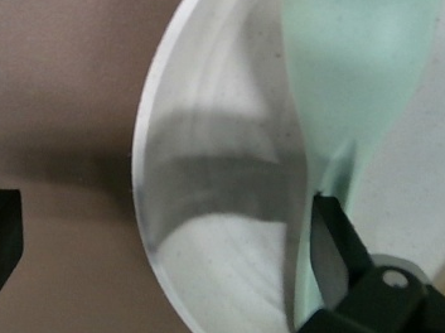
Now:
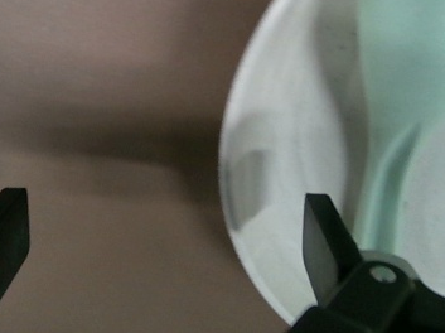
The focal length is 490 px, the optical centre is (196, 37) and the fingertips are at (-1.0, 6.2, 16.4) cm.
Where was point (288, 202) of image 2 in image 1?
[222, 225]
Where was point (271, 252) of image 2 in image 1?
[203, 280]
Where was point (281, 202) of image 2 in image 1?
[215, 226]
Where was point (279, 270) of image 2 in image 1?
[212, 299]
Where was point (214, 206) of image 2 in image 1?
[136, 232]
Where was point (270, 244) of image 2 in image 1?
[202, 271]
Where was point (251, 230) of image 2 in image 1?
[177, 257]
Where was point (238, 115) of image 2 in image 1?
[151, 131]
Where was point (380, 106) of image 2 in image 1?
[312, 122]
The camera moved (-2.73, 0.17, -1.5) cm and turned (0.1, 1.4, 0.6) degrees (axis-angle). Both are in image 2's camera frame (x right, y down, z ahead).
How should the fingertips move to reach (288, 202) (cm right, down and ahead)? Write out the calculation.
Match in image 1: (222, 225)
Lens distortion: small
Without the rotation = (222, 225) rotated by (-0.1, -1.4, -0.6) degrees = (212, 226)
Shift in x = 212 - 288 = -76 px
Pixels from centre = 212 - 196 = 16 px
Depth = (focal length * move right - pixels from centre * move ahead) / shift = (490 * (-2.73) - 16 * (-1.5)) / (-76) = (-1337.7 - (-24)) / (-76) = -1313.7 / (-76) = 17.3 cm
Right of the camera = (x - centre x) * depth / focal length = (288 - 196) * 17.3 / 490 = 3.2 cm
Down from the camera = (y - centre y) * depth / focal length = (202 - 37) * 17.3 / 490 = 5.8 cm
From the fingertips = (right, down, depth) - fingertips = (3.2, 5.8, 17.3) - (-1.0, 6.2, 16.4) = (4.2, -0.4, 0.9) cm
If I closed now, would that point be between the fingertips? maybe
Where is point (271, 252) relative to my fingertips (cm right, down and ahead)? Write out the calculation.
Match in image 1: (203, 280)
Lens distortion: small
Without the rotation = (203, 280) rotated by (-0.1, -1.4, -0.6) degrees = (194, 281)
Shift in x = 194 - 271 = -77 px
Pixels from centre = 194 - 196 = -2 px
Depth = (focal length * move right - pixels from centre * move ahead) / shift = (490 * (-2.73) - (-2) * (-1.5)) / (-77) = (-1337.7 - 3) / (-77) = -1340.7 / (-77) = 17.4 cm
Right of the camera = (x - centre x) * depth / focal length = (271 - 196) * 17.4 / 490 = 2.7 cm
Down from the camera = (y - centre y) * depth / focal length = (252 - 37) * 17.4 / 490 = 7.6 cm
From the fingertips = (right, down, depth) - fingertips = (2.7, 7.6, 17.4) - (-1.0, 6.2, 16.4) = (3.7, 1.4, 1.0) cm
If I closed now, would that point be between the fingertips? maybe
